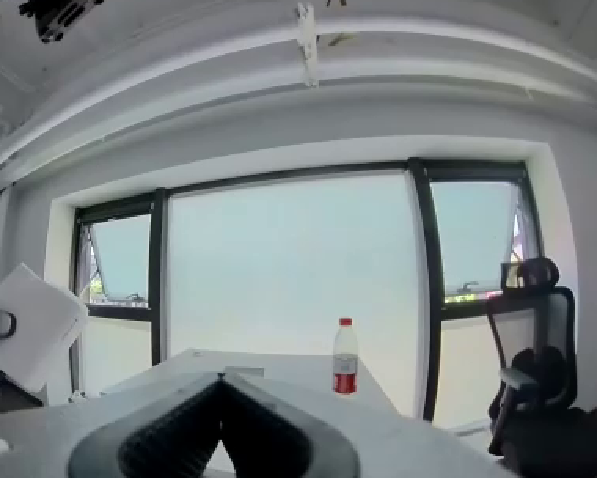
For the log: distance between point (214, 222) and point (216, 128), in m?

Roughly 0.59 m.

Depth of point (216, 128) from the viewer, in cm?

Approximately 123 cm.

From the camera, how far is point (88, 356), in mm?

Roughly 1278 mm from the viewpoint.

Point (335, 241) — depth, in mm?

It's roughly 1453 mm from the lens.

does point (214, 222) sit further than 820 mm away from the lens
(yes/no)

yes

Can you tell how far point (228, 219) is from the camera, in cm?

Depth: 149 cm.

